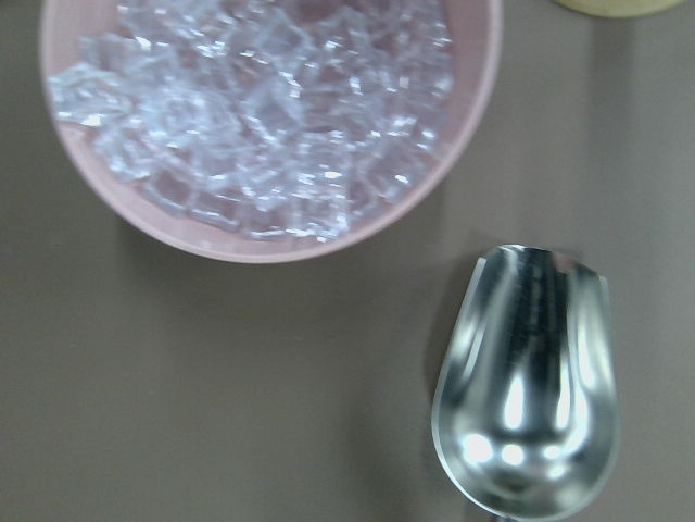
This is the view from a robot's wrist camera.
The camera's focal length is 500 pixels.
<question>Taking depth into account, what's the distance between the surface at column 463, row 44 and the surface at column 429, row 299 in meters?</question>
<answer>0.144 m or so.</answer>
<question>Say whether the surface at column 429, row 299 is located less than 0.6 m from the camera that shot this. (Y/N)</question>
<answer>Y.</answer>
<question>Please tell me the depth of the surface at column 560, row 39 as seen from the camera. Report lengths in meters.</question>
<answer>Estimated at 0.299 m.</answer>
